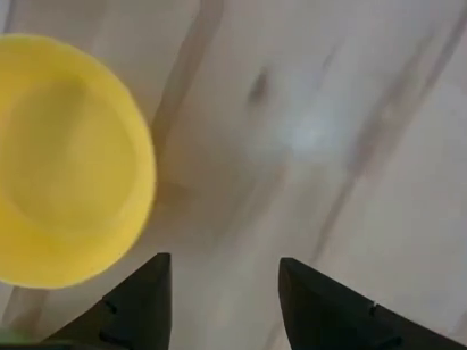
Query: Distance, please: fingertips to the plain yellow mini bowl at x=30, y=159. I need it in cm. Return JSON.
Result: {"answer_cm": 16.2}
